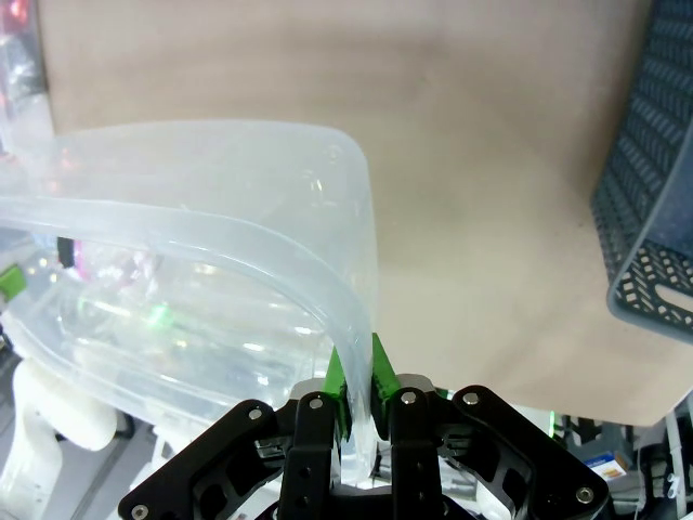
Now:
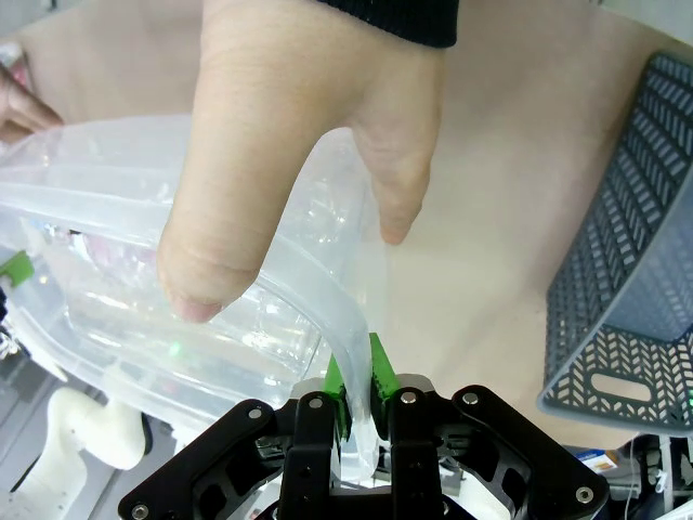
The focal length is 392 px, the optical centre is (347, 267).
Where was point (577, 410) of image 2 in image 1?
[649, 316]
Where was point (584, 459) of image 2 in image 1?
[592, 466]
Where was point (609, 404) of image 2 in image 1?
[679, 316]
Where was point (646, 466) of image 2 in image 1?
[651, 478]
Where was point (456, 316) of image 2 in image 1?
[487, 234]
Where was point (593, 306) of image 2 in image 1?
[663, 154]
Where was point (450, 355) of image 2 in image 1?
[478, 293]
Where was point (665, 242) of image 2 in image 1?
out of view
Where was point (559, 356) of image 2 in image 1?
[628, 235]
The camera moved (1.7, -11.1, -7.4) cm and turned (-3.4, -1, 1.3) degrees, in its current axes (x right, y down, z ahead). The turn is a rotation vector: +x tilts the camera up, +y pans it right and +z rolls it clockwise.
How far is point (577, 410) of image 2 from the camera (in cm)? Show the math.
In image 1: (649, 316)
Lens distortion: too large to triangulate
Depth by eye: about 29.3 cm
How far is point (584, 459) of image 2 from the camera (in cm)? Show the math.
In image 1: (592, 466)
Lens distortion: too large to triangulate
Depth by eye: about 129.3 cm
